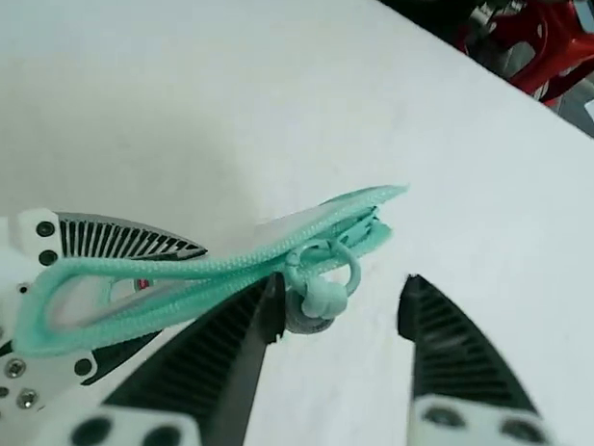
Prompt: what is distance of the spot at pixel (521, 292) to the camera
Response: Around 16 inches.

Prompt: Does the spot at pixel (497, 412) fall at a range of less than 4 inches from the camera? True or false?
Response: True.

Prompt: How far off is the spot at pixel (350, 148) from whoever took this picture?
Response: Around 15 inches.

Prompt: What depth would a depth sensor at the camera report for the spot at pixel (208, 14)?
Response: Around 15 inches.

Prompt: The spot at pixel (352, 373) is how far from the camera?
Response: Around 14 inches.

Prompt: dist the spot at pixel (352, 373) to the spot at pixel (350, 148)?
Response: Around 7 inches.

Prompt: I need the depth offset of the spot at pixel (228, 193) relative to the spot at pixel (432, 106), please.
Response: Around -3 inches.

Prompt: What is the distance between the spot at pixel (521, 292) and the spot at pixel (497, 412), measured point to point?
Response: Around 14 inches.

